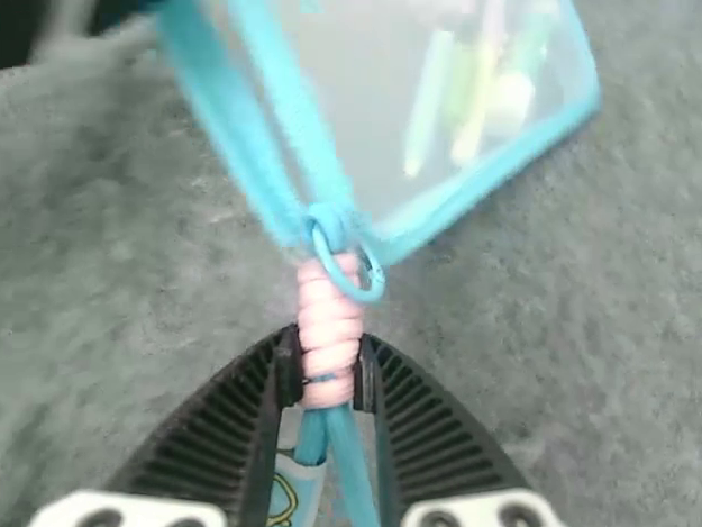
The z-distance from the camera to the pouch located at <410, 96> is 24.8 cm.
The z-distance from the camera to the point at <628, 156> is 27.7 cm.
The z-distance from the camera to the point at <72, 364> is 21.5 cm.
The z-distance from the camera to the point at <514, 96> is 26.4 cm.
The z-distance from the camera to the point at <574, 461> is 26.0 cm.
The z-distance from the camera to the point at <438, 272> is 25.2 cm.
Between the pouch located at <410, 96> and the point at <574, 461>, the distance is 20.4 cm.
